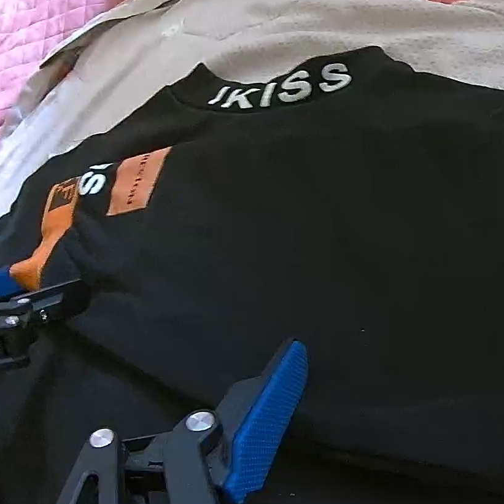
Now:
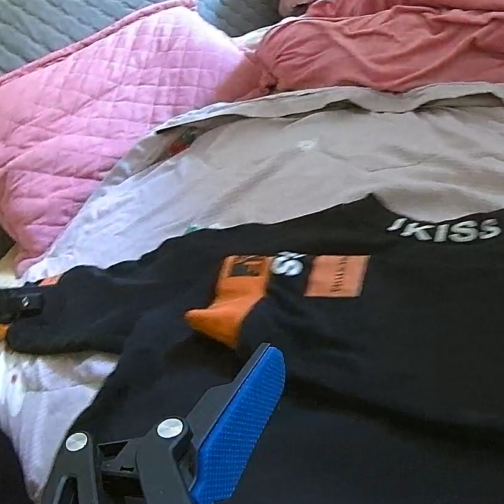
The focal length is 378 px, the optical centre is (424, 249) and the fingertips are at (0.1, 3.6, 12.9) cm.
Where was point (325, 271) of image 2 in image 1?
[125, 179]
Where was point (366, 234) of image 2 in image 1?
[186, 117]
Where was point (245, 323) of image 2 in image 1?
[45, 269]
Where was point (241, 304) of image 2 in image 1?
[50, 244]
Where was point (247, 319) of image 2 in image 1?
[48, 263]
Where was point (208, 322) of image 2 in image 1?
[24, 276]
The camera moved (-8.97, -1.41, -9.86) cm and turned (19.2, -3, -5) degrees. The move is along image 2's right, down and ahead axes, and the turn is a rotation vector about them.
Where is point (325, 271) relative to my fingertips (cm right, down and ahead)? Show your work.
In image 1: (125, 179)
Lens distortion: too large to triangulate
Estimated depth ≈ 28.7 cm
Right of the camera ≈ -7.8 cm
Down from the camera ≈ 1.8 cm
Offset = (right, down, depth) - fingertips = (-7.8, 1.8, 28.7) - (0.1, 3.6, 12.9) = (-7.9, -1.8, 15.8) cm
If I closed now, would that point be between the fingertips? no
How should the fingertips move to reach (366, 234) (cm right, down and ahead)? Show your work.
In image 1: (186, 117)
Lens distortion: too large to triangulate
Estimated depth ≈ 32.1 cm
Right of the camera = (x - centre x) · depth / focal length = (366 - 424) · 32.1 / 378 = -4.9 cm
Down from the camera = (y - centre y) · depth / focal length = (234 - 249) · 32.1 / 378 = -1.3 cm
Offset = (right, down, depth) - fingertips = (-4.9, -1.3, 32.1) - (0.1, 3.6, 12.9) = (-5.0, -4.9, 19.2) cm
If I closed now, would that point be between the fingertips? no
